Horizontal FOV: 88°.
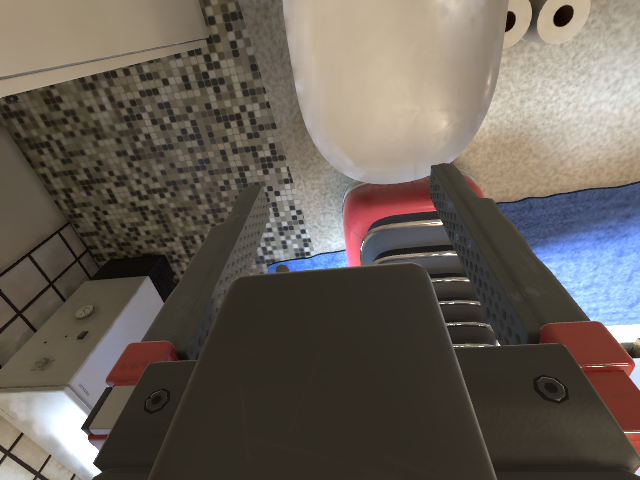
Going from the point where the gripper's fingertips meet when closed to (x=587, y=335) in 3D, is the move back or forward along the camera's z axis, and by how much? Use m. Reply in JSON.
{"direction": "back", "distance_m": 0.097}

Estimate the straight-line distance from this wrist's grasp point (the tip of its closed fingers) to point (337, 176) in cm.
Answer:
103.8

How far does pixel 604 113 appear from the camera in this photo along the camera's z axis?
1.02 m

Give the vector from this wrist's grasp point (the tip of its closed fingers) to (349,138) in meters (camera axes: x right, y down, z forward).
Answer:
(0.046, -0.178, 0.499)

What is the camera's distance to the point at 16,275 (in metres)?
1.14

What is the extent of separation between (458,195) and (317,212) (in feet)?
3.77

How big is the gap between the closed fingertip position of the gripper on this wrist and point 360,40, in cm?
51.6

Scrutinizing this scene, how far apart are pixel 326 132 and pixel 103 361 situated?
3.231 feet

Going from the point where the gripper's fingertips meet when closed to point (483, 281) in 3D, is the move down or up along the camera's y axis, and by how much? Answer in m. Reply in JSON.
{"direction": "down", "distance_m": 0.037}

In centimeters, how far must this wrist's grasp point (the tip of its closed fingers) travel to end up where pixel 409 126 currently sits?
54.1

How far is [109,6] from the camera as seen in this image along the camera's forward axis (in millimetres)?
562

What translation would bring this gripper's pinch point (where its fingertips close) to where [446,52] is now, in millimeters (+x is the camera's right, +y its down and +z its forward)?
(204, -297, 406)

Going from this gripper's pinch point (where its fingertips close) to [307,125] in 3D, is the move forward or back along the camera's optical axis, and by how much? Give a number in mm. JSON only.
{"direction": "forward", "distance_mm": 497}

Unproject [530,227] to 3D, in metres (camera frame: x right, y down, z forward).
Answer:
(0.783, -0.046, 1.241)

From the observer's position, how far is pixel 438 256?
0.96 metres

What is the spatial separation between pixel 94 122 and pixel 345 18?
3.229 ft

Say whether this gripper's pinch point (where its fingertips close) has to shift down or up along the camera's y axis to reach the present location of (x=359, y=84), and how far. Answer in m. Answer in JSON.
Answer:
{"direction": "up", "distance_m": 0.259}

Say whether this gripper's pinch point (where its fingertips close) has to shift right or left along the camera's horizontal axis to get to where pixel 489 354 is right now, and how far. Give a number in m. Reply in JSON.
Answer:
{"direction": "right", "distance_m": 0.017}

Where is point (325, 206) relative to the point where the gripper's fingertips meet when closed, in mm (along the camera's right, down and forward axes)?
(8, -101, 1088)

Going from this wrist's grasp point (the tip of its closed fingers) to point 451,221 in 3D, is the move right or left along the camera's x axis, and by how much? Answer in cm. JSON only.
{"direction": "right", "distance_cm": 3.8}
